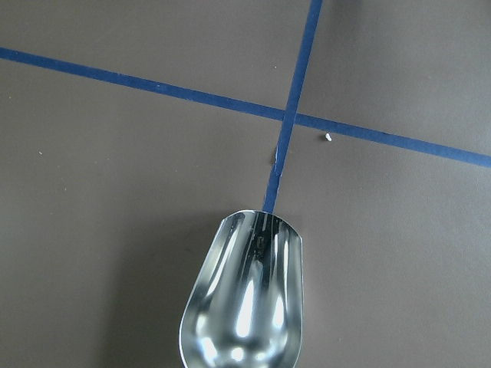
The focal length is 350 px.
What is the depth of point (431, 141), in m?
0.323
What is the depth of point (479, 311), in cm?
31.9
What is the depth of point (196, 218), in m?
0.324
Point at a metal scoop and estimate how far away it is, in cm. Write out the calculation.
Location: (242, 317)
Endpoints: (193, 289), (301, 289)
Size in the image = 301 - 193 = 108 px
True size ≈ 9.2 cm
Distance from the camera = focal length × true size / size in the image = 350 × 9.2 / 108 = 29.8 cm
